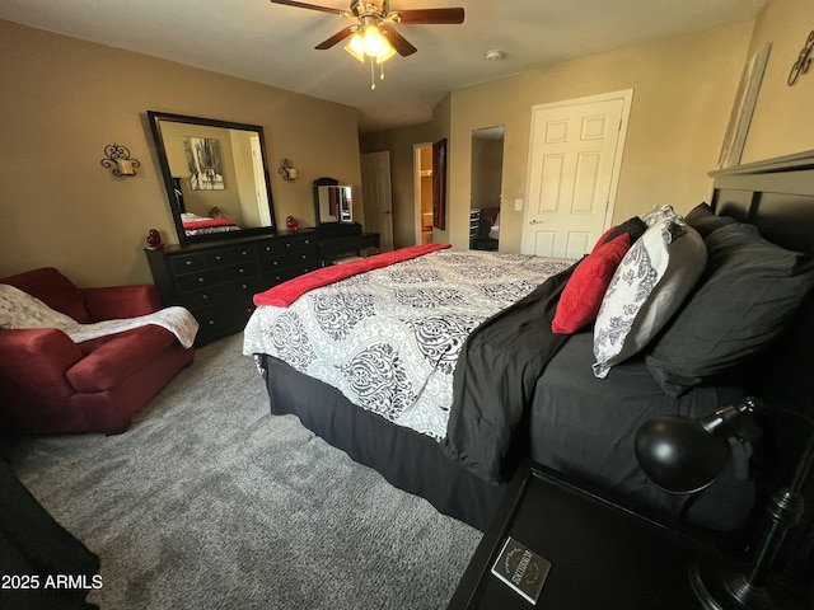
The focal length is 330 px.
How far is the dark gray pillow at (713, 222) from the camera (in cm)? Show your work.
Endpoints: (685, 217), (736, 222)
Real size ≈ 24.3 cm
Apparent size = √((736 − 685)² + (222 − 217)²) = 51 px
Depth = focal length × real size ÷ apparent size = 330 × 24.3 ÷ 51 = 157.2 cm
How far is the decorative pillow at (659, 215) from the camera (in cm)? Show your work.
Endpoints: (641, 220), (674, 208)
Real size ≈ 17.5 cm
Apparent size = √((674 − 641)² + (220 − 208)²) = 35 px
Depth = focal length × real size ÷ apparent size = 330 × 17.5 ÷ 35 = 165.0 cm
